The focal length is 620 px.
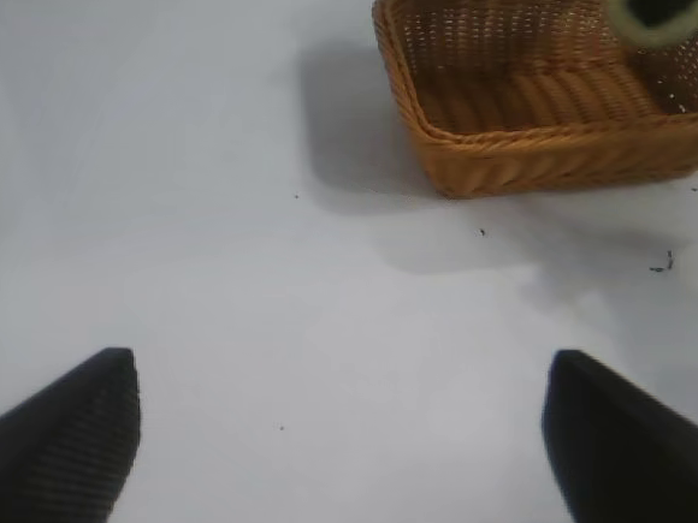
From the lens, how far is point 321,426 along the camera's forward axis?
340mm

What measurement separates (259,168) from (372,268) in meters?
0.12

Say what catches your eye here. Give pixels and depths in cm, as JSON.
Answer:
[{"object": "pastry", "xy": [658, 19], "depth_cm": 35.9}, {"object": "basket", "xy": [520, 159], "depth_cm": 38.4}]

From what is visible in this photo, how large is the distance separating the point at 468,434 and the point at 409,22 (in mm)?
307

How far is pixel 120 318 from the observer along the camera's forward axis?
38.3cm

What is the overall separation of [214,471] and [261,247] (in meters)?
0.15

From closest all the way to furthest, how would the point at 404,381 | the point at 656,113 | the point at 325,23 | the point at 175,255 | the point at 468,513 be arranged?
the point at 468,513
the point at 404,381
the point at 175,255
the point at 656,113
the point at 325,23

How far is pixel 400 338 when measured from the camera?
37.2cm

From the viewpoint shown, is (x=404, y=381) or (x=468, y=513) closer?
(x=468, y=513)

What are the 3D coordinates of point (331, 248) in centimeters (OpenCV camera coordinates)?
(-1.2, -0.9, 41.2)

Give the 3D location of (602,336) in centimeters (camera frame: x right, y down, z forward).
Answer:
(15.1, 4.5, 37.5)

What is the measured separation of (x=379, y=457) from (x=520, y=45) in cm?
34.9

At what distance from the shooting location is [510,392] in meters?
0.35

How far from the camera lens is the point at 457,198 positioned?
0.44 metres

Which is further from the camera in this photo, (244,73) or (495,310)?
(244,73)

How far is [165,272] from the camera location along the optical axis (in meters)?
0.40

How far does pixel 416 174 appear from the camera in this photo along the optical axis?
450 mm

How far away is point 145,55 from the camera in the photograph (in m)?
0.53
